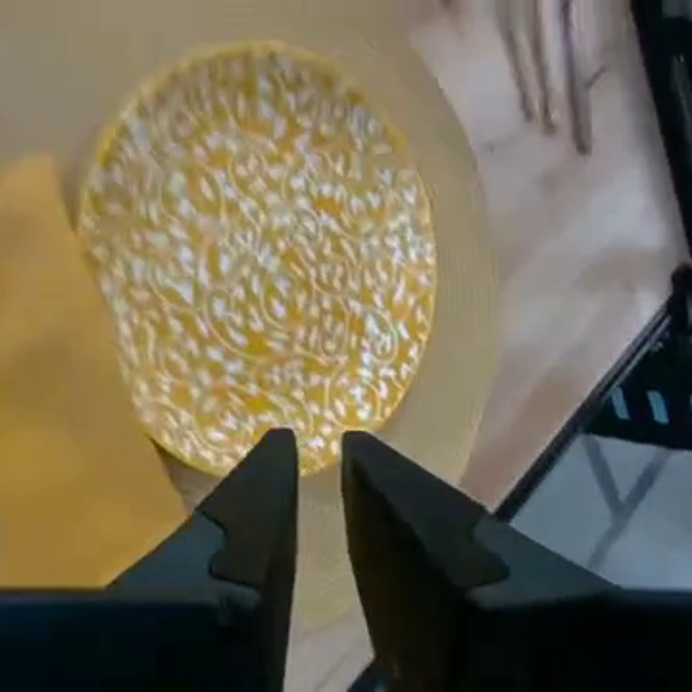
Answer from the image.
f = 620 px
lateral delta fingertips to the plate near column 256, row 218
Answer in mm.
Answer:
12mm to the left.
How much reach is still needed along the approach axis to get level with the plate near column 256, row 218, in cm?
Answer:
About 22.8cm.
